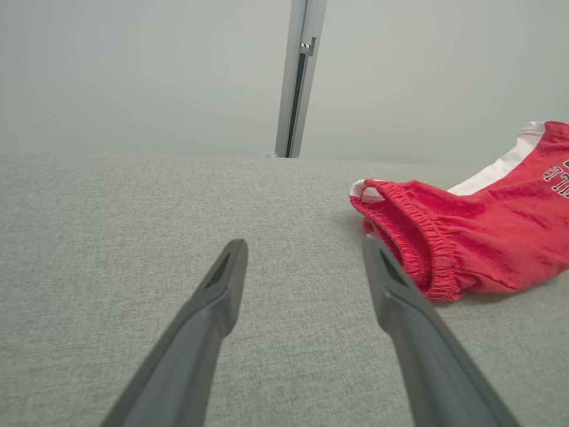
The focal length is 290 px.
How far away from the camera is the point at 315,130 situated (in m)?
0.729

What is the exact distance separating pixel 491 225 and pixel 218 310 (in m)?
0.253

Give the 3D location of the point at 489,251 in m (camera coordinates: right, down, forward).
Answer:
(0.154, 0.029, 0.203)

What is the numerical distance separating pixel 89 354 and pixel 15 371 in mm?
33

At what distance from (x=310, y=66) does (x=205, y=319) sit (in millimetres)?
675

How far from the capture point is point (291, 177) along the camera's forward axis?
0.355m

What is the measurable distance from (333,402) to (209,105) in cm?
64.1

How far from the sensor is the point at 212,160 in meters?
0.381

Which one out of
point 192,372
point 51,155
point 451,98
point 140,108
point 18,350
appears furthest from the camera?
point 451,98

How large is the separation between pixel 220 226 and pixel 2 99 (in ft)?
2.042

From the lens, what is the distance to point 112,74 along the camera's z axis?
0.592 metres

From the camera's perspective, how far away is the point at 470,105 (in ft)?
2.466

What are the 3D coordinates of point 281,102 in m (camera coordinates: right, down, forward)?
(-0.005, -0.254, 0.684)

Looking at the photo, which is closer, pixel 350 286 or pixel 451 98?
pixel 350 286

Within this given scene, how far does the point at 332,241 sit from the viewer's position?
251 mm

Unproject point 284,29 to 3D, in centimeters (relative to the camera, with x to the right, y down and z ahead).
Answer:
(0.1, -37.2, 60.1)

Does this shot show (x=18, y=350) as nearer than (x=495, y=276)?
Yes

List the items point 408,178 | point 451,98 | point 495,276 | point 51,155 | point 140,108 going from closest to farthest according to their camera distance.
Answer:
1. point 495,276
2. point 51,155
3. point 408,178
4. point 140,108
5. point 451,98

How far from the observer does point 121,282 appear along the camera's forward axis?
0.634 ft

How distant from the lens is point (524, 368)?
6.68 inches

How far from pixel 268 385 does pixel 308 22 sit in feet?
2.166

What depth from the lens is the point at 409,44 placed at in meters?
0.645
